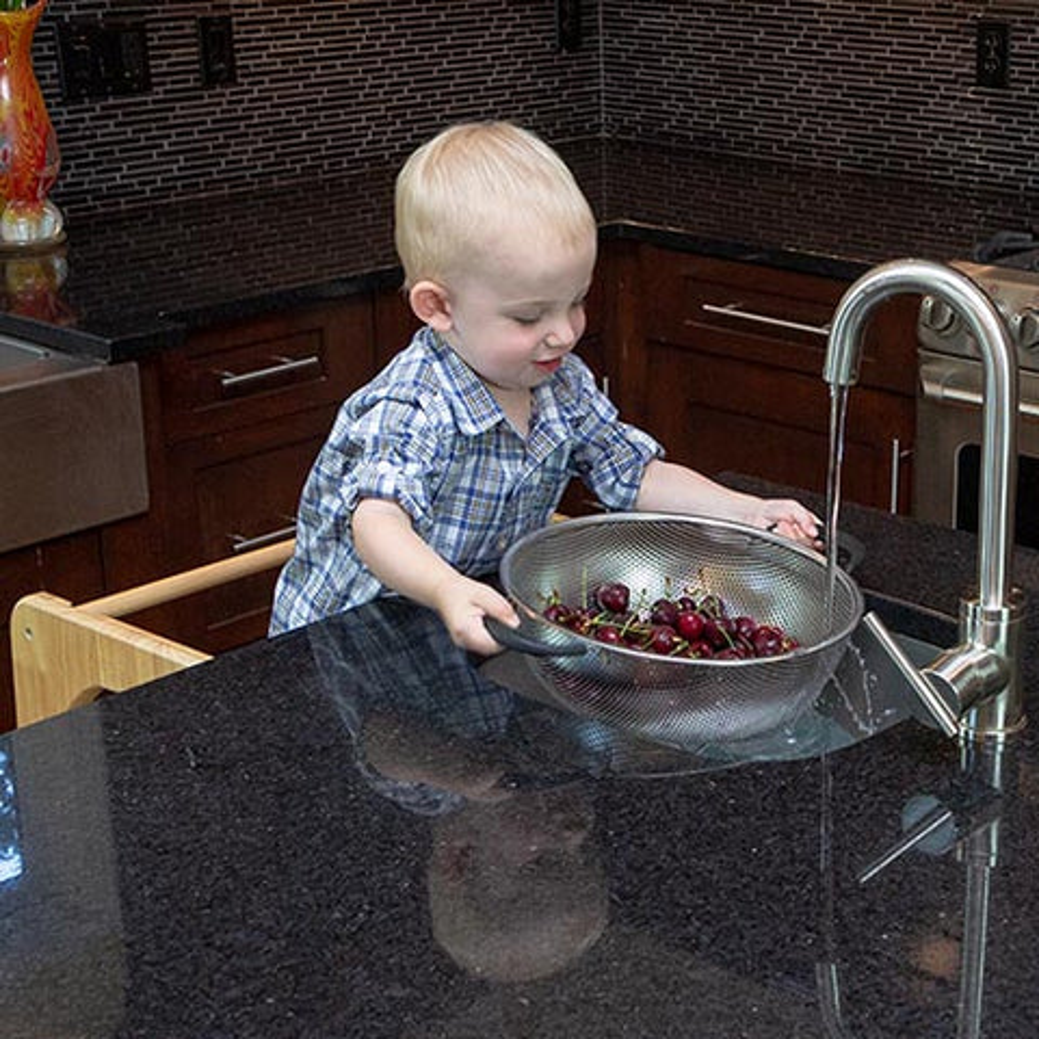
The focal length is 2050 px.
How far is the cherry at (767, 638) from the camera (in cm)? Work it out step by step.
Endpoints: (750, 640), (784, 640)
True span ≈ 2.3 cm
Span in pixels = 784 - 750 = 34 px
Distance = focal length * true span / span in pixels = 2050 * 2.3 / 34 = 138.7 cm
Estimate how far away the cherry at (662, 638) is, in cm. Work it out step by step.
Endpoints: (662, 625), (662, 655)
True span ≈ 2.1 cm
Span in pixels = 655 - 625 = 30 px
Distance = focal length * true span / span in pixels = 2050 * 2.1 / 30 = 143.5 cm
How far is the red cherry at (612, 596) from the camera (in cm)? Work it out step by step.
Endpoints: (595, 598), (630, 598)
True span ≈ 2.6 cm
Span in pixels = 630 - 595 = 35 px
Distance = focal length * true span / span in pixels = 2050 * 2.6 / 35 = 152.3 cm
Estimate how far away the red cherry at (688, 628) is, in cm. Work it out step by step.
Endpoints: (691, 610), (691, 643)
True span ≈ 2.3 cm
Span in pixels = 643 - 610 = 33 px
Distance = focal length * true span / span in pixels = 2050 * 2.3 / 33 = 142.9 cm
